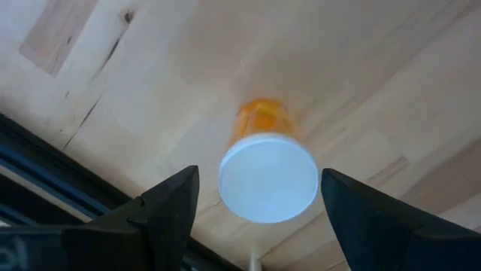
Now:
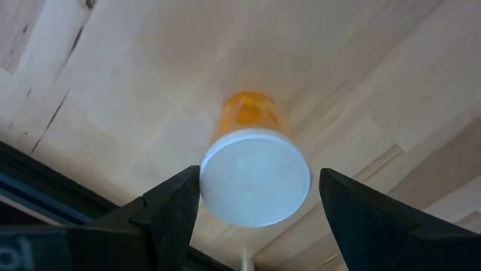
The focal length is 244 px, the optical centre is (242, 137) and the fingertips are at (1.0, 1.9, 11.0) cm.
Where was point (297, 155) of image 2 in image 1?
[308, 158]
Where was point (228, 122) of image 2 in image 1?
[245, 126]
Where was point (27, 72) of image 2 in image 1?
[67, 77]
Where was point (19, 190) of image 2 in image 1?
[52, 181]
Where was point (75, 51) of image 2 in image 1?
[110, 60]
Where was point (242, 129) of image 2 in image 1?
[258, 133]
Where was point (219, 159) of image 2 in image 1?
[235, 160]
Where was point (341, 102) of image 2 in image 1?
[351, 115]
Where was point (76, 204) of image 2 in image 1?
[99, 197]
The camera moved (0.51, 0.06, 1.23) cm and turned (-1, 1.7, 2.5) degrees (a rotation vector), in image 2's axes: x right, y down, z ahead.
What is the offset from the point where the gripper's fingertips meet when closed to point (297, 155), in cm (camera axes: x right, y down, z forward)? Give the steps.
Same point in image 1: (308, 158)
Lens distortion: small
Without the rotation = (308, 158) rotated by (1, -1.7, -2.5) degrees = (301, 151)
Shift in x = 301 - 297 = 4 px, too small to triangulate
Depth by eye ≈ 9.2 cm
Right of the camera = (x - centre x) * depth / focal length = (297 - 242) * 9.2 / 244 = 2.1 cm
Down from the camera = (y - centre y) * depth / focal length = (155 - 137) * 9.2 / 244 = 0.7 cm
Offset = (right, down, depth) - fingertips = (2.1, 0.7, 9.2) - (1.0, 1.9, 11.0) = (1.1, -1.2, -1.8) cm
Between the fingers? maybe
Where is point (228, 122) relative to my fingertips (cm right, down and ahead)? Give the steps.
Same point in image 1: (245, 126)
Lens distortion: small
Without the rotation = (245, 126) rotated by (1, -1.7, -2.5) degrees = (237, 122)
Shift in x = 237 - 228 = 9 px, too small to triangulate
Depth by eye ≈ 11.8 cm
Right of the camera = (x - centre x) * depth / focal length = (228 - 242) * 11.8 / 244 = -0.7 cm
Down from the camera = (y - centre y) * depth / focal length = (122 - 137) * 11.8 / 244 = -0.7 cm
Offset = (right, down, depth) - fingertips = (-0.7, -0.7, 11.8) - (1.0, 1.9, 11.0) = (-1.7, -2.6, 0.8) cm
Between the fingers? no
